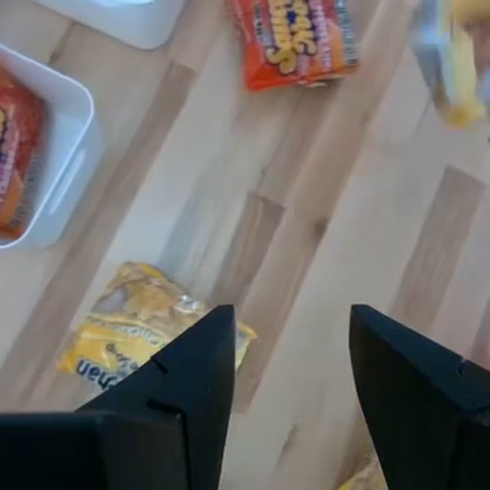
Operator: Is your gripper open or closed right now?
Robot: It is open.
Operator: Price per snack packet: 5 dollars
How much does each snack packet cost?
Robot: Each snack packet costs 5 dollars.
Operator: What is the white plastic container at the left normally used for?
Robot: Holding or storing things.
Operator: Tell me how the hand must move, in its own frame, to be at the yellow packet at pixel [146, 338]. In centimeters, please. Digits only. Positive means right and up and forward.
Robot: (-9.7, -13.5, 21.6)
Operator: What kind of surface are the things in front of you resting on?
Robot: They are on a light, wood-patterned surface with planks in different shades.
